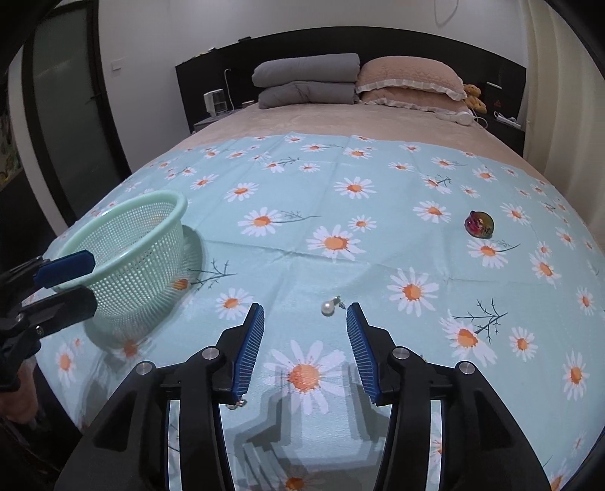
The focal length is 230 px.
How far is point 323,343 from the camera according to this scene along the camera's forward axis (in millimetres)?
179

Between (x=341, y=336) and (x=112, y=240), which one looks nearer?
(x=341, y=336)

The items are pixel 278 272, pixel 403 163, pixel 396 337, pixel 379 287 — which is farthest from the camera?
pixel 403 163

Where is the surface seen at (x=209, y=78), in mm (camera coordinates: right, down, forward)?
(-807, -1518, 1494)

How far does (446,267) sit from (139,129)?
84.41 inches

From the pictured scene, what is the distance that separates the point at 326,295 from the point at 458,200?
27.6 centimetres

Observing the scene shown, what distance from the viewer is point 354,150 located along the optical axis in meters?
0.467

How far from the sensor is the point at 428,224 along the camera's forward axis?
0.272 m

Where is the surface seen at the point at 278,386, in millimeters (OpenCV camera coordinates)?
(-18, 102, 155)

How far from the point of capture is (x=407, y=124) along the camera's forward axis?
696mm

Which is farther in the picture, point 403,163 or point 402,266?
point 403,163

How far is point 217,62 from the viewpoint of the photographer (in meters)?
1.379

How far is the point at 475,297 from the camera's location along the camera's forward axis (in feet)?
0.609

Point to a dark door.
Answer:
(64, 113)

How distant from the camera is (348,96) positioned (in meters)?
1.076

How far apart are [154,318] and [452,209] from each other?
0.412 meters

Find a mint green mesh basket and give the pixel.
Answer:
(166, 199)

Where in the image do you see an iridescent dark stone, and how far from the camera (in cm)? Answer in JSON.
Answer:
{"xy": [479, 224], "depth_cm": 23.9}

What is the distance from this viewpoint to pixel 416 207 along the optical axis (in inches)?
11.79

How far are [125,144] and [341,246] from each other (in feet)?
6.396
